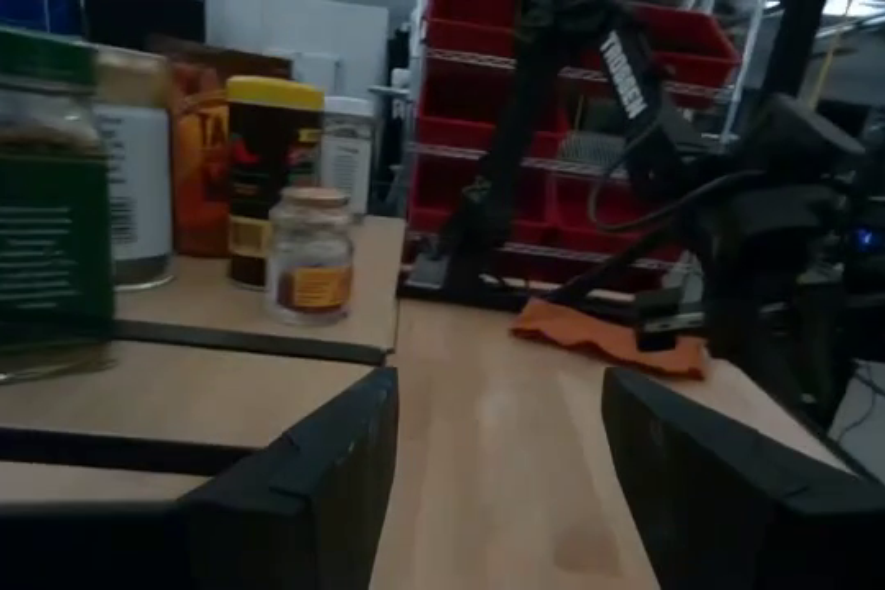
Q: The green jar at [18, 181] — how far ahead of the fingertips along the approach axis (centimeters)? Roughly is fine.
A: 7 cm
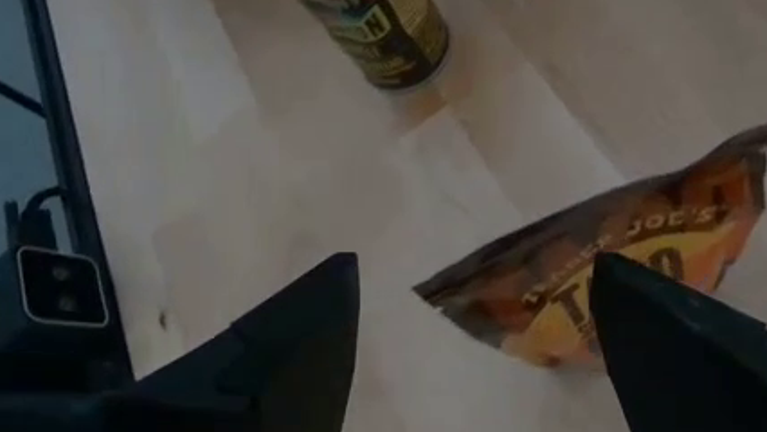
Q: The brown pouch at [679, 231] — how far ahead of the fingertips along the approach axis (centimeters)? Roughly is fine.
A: 3 cm
